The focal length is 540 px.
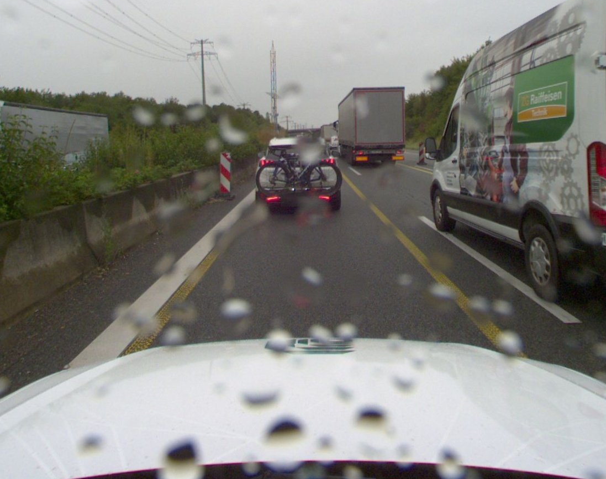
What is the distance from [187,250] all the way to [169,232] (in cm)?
155

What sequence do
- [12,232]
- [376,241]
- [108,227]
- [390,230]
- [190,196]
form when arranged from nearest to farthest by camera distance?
1. [12,232]
2. [108,227]
3. [376,241]
4. [390,230]
5. [190,196]

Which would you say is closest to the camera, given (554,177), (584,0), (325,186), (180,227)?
(584,0)

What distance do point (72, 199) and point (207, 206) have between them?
6.08 metres

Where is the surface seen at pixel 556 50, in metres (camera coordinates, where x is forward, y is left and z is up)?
(4.48, -2.22, 1.63)

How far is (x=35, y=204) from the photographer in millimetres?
5250

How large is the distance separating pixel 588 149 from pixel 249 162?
19.7 m

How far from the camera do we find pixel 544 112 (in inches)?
187

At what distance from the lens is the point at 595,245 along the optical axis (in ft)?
13.2

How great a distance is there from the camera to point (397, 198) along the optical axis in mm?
13320

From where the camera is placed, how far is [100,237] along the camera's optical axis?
270 inches

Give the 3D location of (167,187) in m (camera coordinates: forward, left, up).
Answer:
(10.18, 2.58, 1.00)

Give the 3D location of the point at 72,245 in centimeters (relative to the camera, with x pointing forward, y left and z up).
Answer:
(615, 260, -3)

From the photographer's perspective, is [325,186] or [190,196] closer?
[325,186]

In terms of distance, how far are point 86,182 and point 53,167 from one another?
493 millimetres

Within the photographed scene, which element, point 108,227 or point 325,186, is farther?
point 325,186

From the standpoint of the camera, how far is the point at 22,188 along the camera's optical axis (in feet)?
17.3

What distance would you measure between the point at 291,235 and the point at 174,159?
5.97 metres

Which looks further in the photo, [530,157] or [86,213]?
[86,213]

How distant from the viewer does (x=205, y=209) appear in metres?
11.9

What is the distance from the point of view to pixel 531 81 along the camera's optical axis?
4.97 m

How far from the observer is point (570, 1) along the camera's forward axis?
4.23m

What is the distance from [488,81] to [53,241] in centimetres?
521
